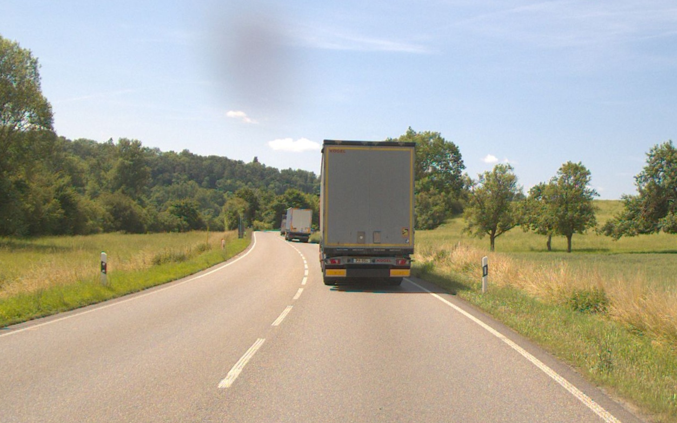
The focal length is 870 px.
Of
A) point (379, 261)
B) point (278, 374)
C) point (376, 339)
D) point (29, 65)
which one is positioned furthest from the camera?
point (29, 65)

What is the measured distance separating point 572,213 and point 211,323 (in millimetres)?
46975

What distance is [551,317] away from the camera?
15.1 m

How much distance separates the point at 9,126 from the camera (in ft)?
238

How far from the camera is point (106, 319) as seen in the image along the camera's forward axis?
51.5 feet

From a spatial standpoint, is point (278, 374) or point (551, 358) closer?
point (278, 374)

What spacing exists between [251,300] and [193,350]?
27.9 feet

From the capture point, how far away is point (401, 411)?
302 inches

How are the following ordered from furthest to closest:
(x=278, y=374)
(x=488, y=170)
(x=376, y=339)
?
1. (x=488, y=170)
2. (x=376, y=339)
3. (x=278, y=374)

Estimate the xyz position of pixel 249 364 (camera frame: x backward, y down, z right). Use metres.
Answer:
(-10.44, 1.73, -1.05)

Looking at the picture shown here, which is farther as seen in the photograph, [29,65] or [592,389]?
[29,65]

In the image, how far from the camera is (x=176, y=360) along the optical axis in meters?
10.7

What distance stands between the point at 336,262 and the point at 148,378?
16.9 metres

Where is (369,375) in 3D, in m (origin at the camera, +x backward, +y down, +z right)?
(-9.55, 1.72, 0.34)

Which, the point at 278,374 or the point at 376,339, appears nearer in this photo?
the point at 278,374

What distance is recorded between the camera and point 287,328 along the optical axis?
47.7 ft

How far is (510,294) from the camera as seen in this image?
66.2 ft

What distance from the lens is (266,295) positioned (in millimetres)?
22149

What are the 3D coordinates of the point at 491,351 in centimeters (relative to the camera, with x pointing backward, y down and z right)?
(-1148, 178, 204)

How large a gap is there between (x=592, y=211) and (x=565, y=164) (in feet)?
31.1

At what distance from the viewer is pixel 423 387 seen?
8834 mm

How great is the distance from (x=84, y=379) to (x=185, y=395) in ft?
5.13

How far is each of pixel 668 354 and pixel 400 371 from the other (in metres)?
3.79
